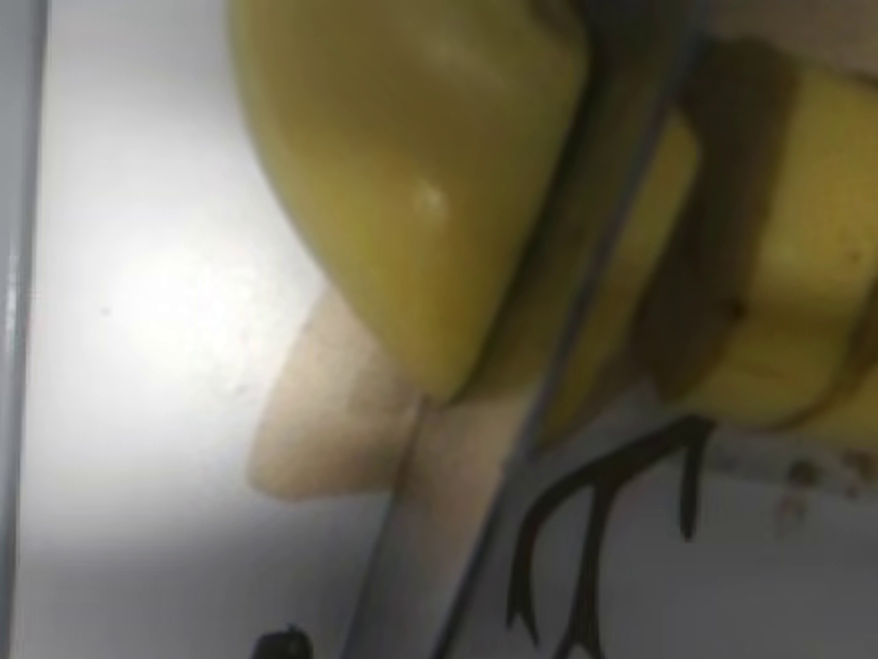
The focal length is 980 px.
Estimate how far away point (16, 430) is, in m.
0.122
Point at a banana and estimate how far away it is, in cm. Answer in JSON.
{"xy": [777, 258], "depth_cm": 8.3}
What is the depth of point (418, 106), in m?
0.083
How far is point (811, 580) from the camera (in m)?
0.121
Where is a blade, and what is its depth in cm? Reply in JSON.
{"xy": [382, 654], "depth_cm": 11.0}
